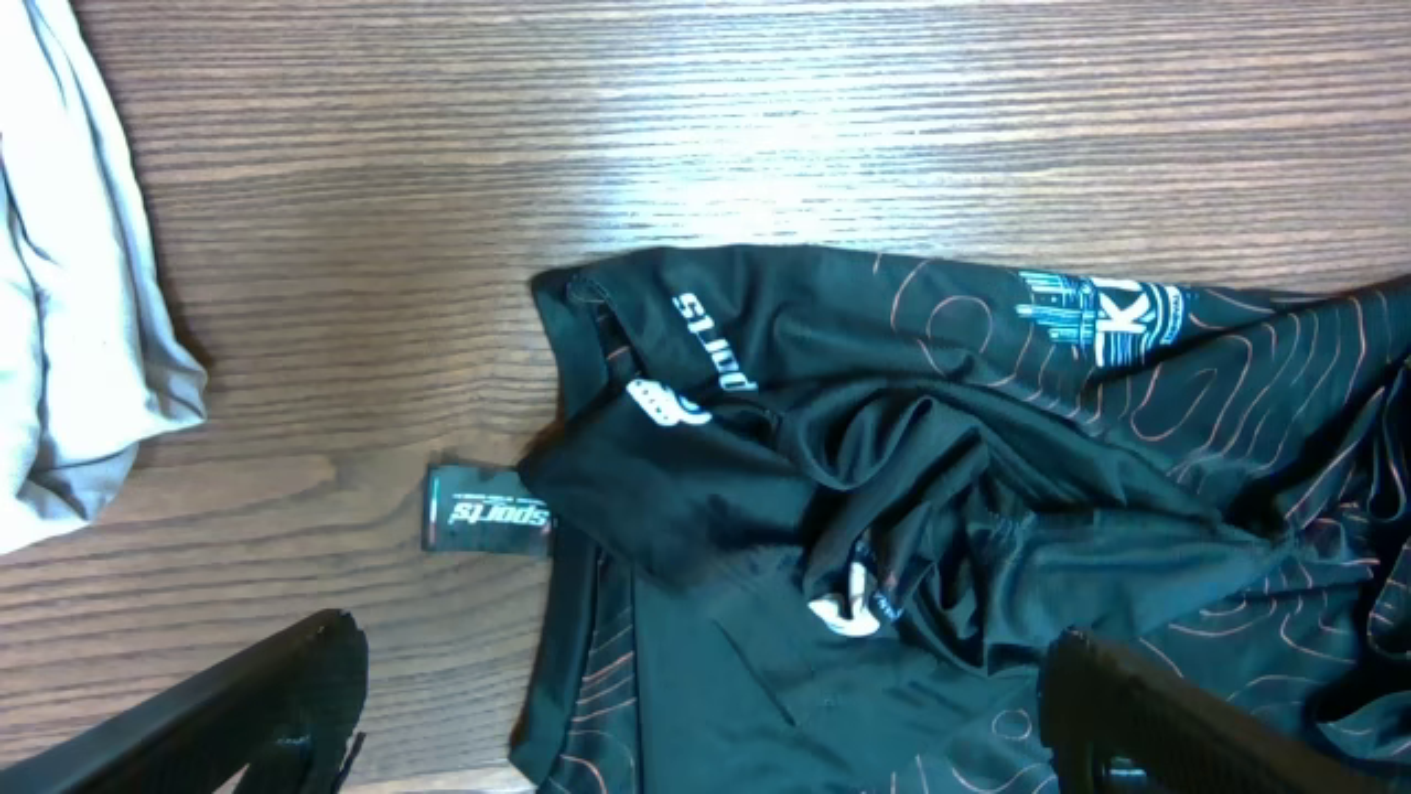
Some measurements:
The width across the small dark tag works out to 41 millimetres.
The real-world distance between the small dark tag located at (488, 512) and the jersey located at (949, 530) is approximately 165 millimetres.
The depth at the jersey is 263 millimetres.
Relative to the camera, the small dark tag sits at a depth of 244 millimetres.
